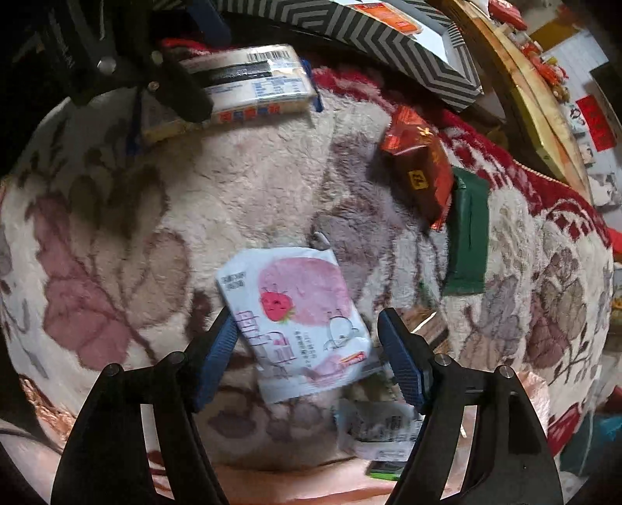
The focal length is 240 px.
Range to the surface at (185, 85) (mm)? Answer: Roughly 76 mm
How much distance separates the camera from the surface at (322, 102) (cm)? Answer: Roughly 14.2 cm
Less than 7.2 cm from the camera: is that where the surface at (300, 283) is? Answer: No
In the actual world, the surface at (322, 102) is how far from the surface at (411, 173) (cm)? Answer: Roughly 7.8 cm
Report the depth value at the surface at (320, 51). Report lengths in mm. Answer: Roughly 154 mm
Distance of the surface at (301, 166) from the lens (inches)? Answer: Roughly 5.2 in
